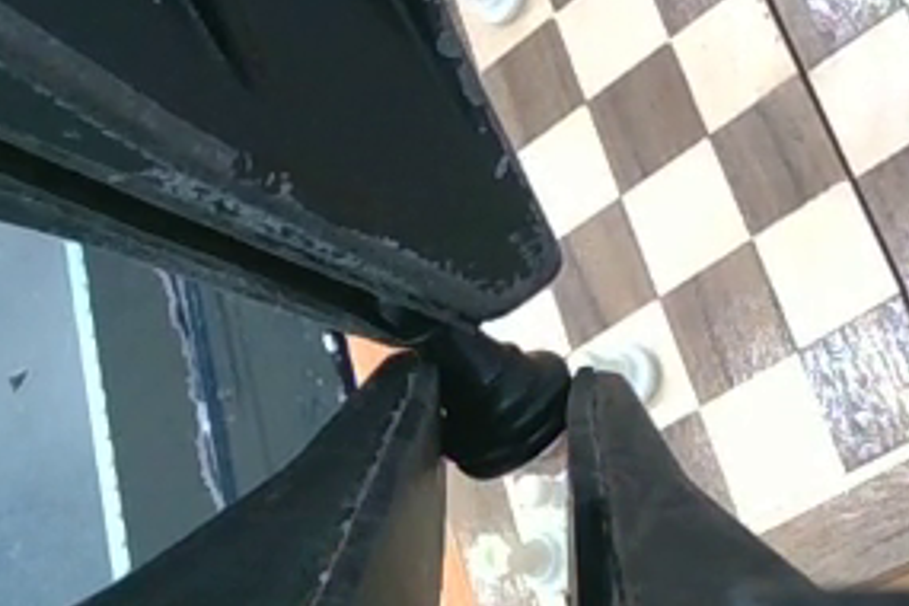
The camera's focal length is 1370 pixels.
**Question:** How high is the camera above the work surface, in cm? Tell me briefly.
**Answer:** It's 30.7 centimetres up.

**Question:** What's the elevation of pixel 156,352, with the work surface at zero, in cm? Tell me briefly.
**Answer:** It's 0.0 centimetres up.

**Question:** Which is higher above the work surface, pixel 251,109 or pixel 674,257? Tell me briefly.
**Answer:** It's pixel 251,109.

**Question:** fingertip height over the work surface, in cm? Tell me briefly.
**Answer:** I'd estimate 19.3 centimetres.

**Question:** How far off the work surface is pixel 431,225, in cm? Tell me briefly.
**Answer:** Its height is 21.5 centimetres.

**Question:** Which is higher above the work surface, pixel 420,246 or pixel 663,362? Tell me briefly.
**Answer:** Pixel 420,246 is higher.

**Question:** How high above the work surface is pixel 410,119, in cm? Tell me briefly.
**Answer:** It's 21.7 centimetres up.

